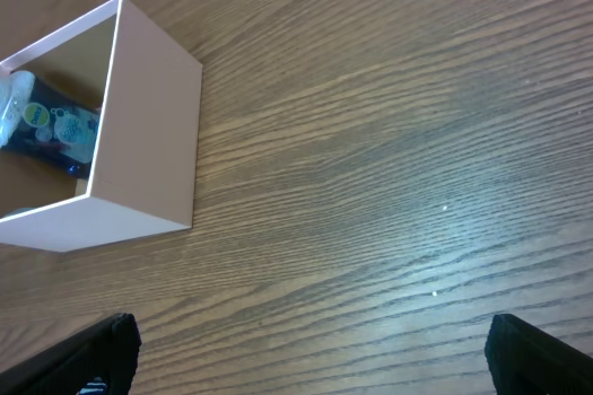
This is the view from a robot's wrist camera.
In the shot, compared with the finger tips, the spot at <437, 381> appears lower.
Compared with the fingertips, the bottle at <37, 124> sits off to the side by 11 inches left.
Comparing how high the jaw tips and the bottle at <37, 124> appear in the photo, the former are lower.
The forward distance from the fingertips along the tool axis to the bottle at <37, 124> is 11 inches.
